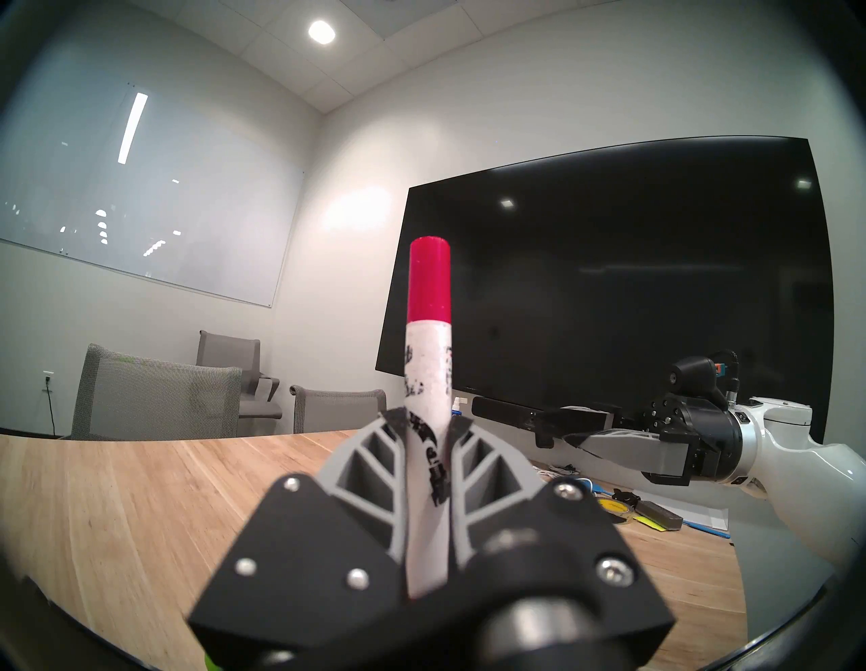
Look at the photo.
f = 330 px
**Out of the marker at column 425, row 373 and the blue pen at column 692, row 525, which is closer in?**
the marker

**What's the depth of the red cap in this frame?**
~0.122 m

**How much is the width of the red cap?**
~0.015 m

